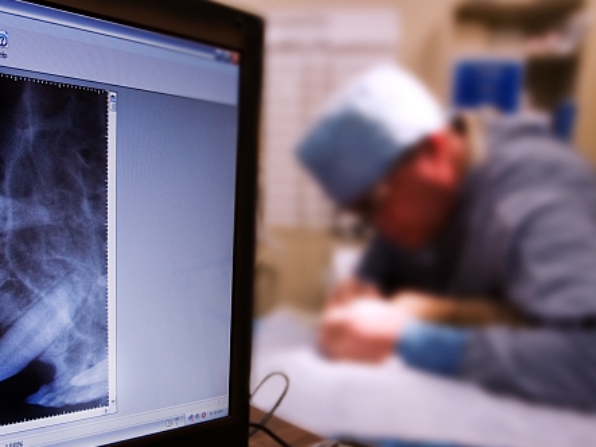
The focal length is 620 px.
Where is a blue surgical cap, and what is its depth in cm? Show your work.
Position in the image: (367, 131)
Endpoints: (316, 178), (421, 84)
Apparent span = sqrt((421 - 316)^2 + (178 - 84)^2) = 141 px
True span ≈ 22.5 cm
Distance from the camera = focal length * true span / apparent span = 620 * 22.5 / 141 = 98.9 cm
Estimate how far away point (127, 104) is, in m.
0.322
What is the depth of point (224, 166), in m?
0.352
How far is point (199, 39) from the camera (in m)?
0.340
